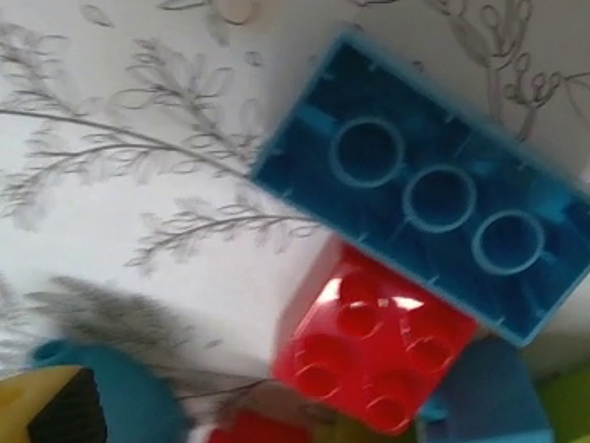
If you scatter-plot the objects' pixel coordinates on matplotlib's default y-up axes without inverting them, which of the blue brick at pixel (438, 203) or the small red brick at pixel (371, 354) is plotted lower?
Answer:
the blue brick
If this photo were printed and then turned round through a half circle, which side would the blue brick at pixel (438, 203) be on, right or left?
Answer:
left
